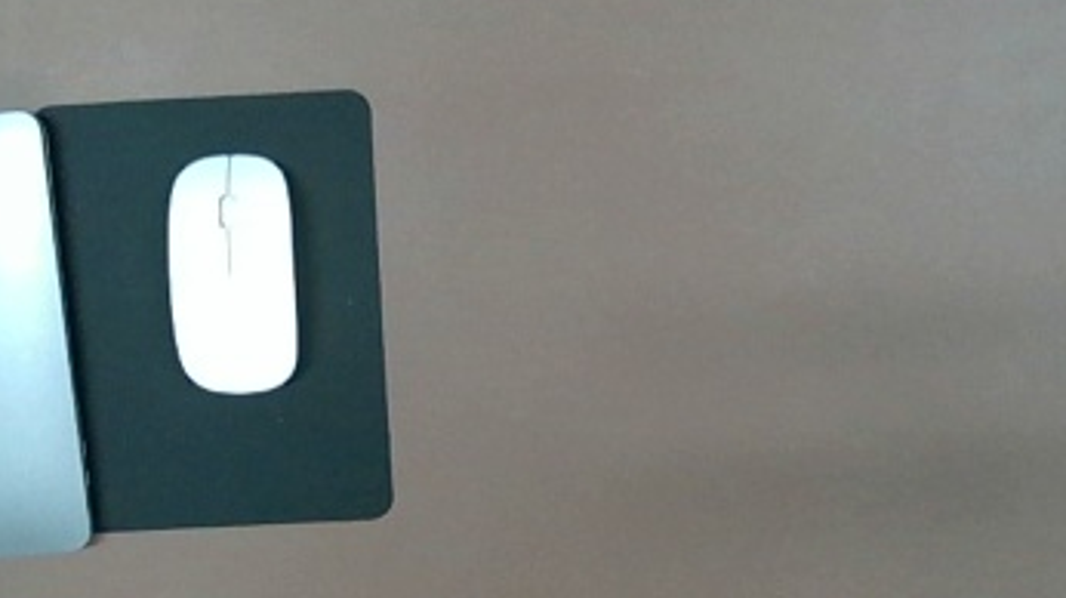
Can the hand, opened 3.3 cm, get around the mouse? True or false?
False

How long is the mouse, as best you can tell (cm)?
11.3 cm

